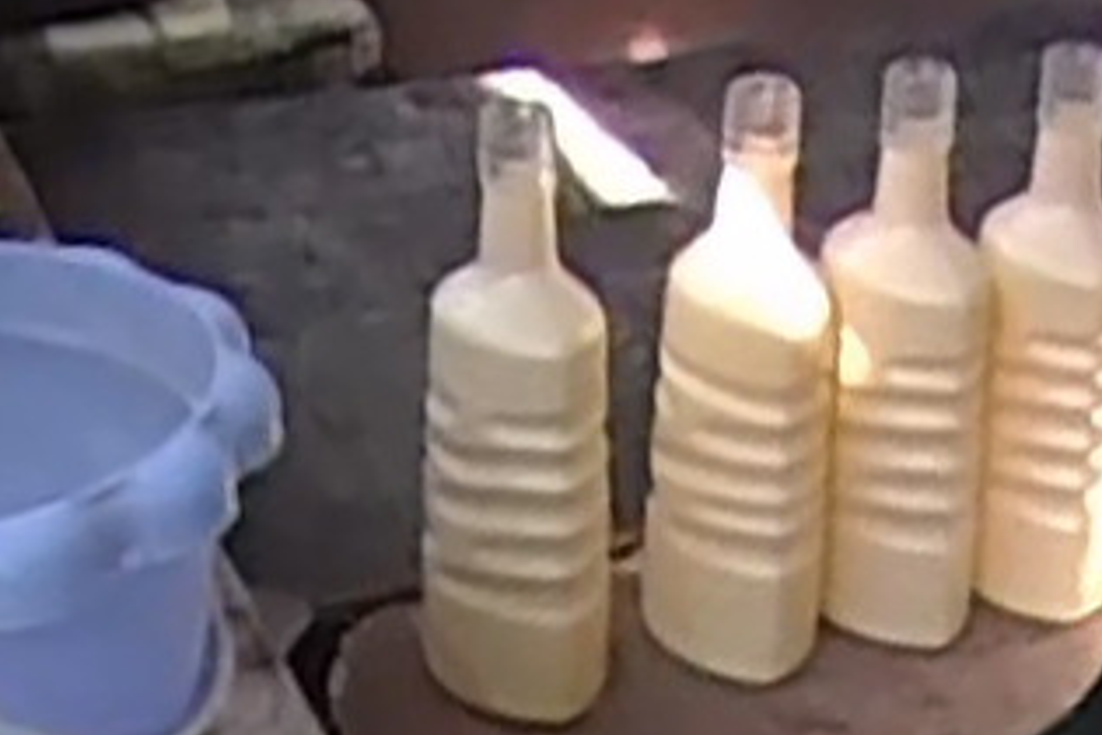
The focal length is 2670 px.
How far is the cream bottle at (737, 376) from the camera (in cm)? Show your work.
Edge pixels: (767, 72), (722, 680)
True size ≈ 27.3 cm
Size in the image = sqrt((767 - 722)^2 + (680 - 72)^2) = 610 px
Distance = focal length * true size / size in the image = 2670 * 27.3 / 610 = 119.5 cm
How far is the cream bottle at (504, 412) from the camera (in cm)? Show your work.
Edge pixels: (516, 99), (516, 721)
True size ≈ 25.6 cm
Size in the image = 721 - 99 = 622 px
Distance = focal length * true size / size in the image = 2670 * 25.6 / 622 = 109.9 cm
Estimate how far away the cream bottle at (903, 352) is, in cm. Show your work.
Edge pixels: (911, 58), (907, 650)
True size ≈ 27.2 cm
Size in the image = sqrt((911 - 907)^2 + (650 - 58)^2) = 592 px
Distance = focal length * true size / size in the image = 2670 * 27.2 / 592 = 122.7 cm
